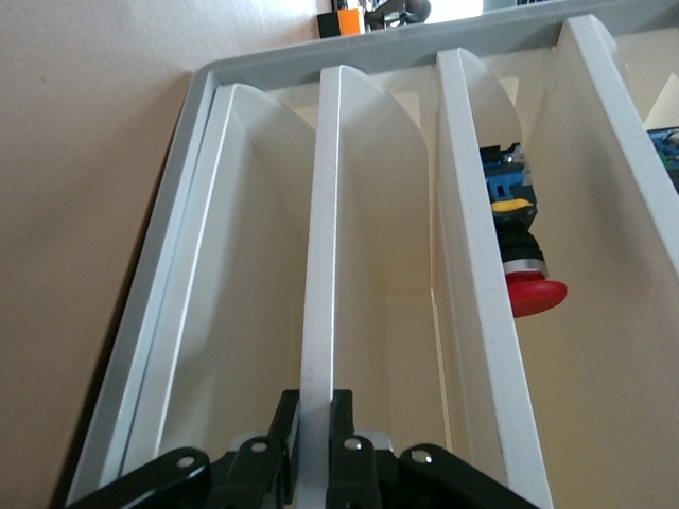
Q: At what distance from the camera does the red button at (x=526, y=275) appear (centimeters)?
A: Roughly 17.7 cm from the viewpoint.
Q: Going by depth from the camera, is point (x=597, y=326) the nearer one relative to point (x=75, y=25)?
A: no
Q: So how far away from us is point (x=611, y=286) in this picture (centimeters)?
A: Its depth is about 18.0 cm.
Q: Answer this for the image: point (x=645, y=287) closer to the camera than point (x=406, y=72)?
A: yes
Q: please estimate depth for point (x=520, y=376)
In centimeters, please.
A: It's 13.8 cm away.
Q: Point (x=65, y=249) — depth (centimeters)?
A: About 14.8 cm.
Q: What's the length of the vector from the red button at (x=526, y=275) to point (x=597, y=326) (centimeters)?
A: Looks like 5.1 cm.
